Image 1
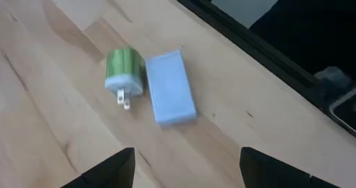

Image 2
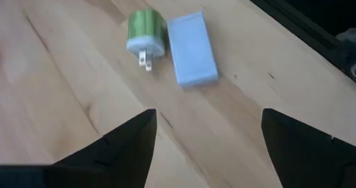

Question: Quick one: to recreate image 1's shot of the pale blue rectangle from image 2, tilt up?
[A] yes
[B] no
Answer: [A]

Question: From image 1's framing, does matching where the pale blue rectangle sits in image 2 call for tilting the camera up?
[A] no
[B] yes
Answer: [A]

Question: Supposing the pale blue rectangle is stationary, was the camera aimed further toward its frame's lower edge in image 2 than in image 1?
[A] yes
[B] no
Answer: [A]

